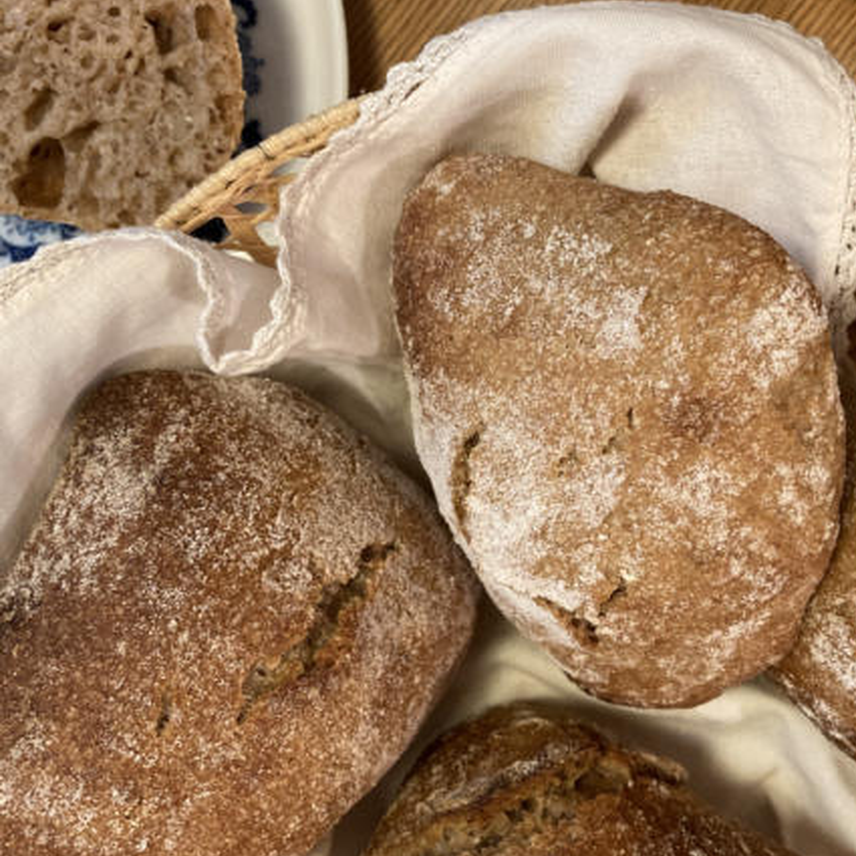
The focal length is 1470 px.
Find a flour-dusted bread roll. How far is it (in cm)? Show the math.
Location: (621, 421)
Edge pixels: (488, 156), (750, 675)
Apparent size = sqrt((750 - 488)^2 + (675 - 156)^2) = 581 px
Actual size: about 12.0 cm
Depth = focal length * actual size / apparent size = 1470 * 12.0 / 581 = 30.4 cm
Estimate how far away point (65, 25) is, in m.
0.394
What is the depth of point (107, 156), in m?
0.403
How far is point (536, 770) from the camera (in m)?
0.334
